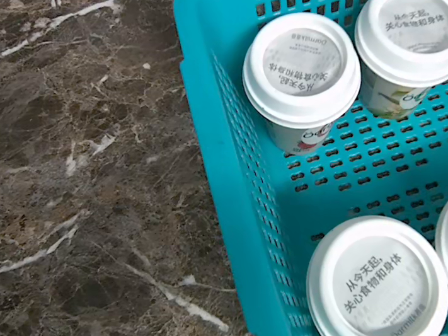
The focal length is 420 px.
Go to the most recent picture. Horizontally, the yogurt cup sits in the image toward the right.
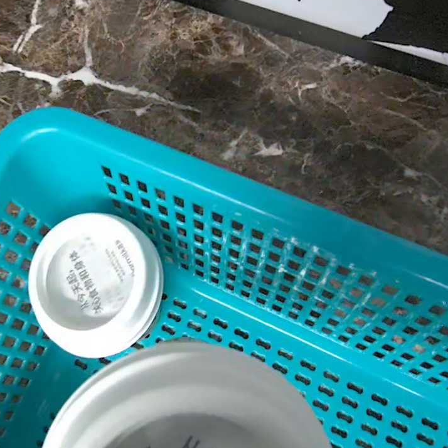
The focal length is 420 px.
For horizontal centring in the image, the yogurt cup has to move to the right.
